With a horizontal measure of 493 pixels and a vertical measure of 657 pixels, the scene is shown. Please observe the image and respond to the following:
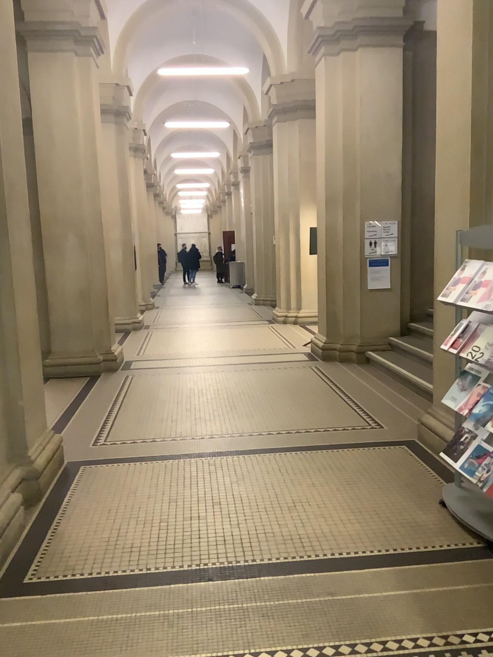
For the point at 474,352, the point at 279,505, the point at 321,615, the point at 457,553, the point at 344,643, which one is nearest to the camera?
the point at 344,643

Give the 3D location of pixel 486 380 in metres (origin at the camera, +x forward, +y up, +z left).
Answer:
(3.10, -0.27, -1.23)

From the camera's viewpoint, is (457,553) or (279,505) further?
(279,505)

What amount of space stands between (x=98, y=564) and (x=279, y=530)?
97cm

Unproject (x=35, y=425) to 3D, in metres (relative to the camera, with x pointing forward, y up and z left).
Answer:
(3.97, -0.65, 1.40)

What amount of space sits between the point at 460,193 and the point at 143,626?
10.7 ft

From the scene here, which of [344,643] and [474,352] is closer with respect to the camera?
[344,643]

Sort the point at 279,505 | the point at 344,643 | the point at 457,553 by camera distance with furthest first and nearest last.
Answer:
the point at 279,505
the point at 457,553
the point at 344,643

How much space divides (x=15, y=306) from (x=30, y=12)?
209 centimetres

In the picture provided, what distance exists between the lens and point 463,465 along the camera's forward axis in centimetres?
331

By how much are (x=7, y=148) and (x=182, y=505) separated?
7.91 ft

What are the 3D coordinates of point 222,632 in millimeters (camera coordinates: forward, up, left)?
(2412, -1222, 96)

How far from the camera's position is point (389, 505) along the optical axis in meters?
3.54

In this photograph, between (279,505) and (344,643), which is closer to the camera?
(344,643)

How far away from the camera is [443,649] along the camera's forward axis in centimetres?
229

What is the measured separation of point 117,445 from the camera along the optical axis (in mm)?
4731

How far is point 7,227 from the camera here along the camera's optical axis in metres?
3.63

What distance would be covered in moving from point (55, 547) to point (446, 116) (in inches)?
146

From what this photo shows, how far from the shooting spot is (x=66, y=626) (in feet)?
8.12

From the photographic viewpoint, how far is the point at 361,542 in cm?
312

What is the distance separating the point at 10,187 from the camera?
3.65 metres

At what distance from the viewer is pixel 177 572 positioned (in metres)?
2.86

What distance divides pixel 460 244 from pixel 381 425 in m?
1.69
